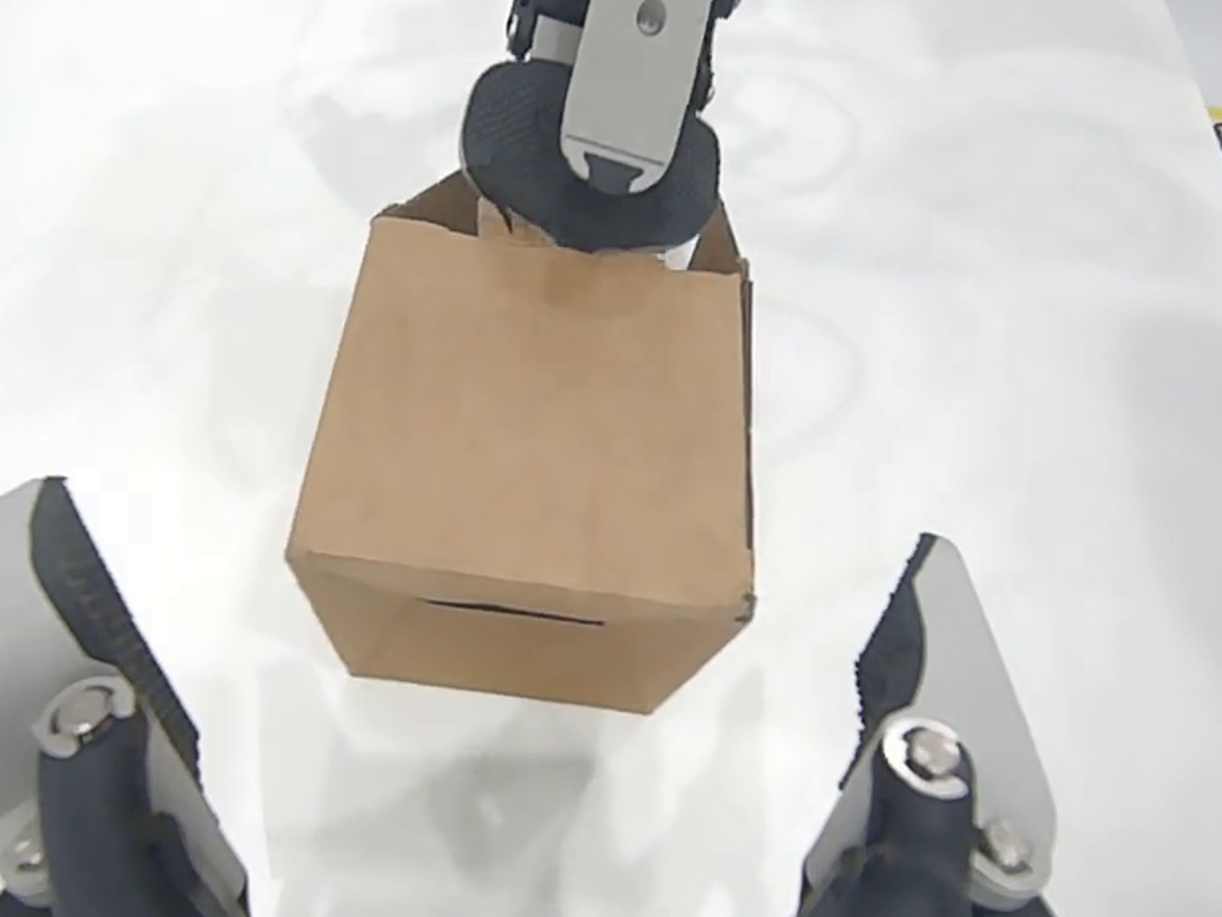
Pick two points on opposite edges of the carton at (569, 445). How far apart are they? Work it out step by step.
Actual span ≈ 7.9 cm
Edge pixels: (321, 417), (751, 466)
Span in pixels = √((751 − 321)² + (466 − 417)²) = 433 px
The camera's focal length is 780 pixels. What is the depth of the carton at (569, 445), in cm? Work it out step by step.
Depth = focal length × actual span / span in pixels = 780 × 7.9 / 433 = 14.2 cm
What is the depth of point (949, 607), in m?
0.10
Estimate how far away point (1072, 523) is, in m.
0.24
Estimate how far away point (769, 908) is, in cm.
18.2
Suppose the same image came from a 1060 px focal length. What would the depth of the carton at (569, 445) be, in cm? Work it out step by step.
Depth = focal length × actual span / span in pixels = 1060 × 7.9 / 433 = 19.3 cm
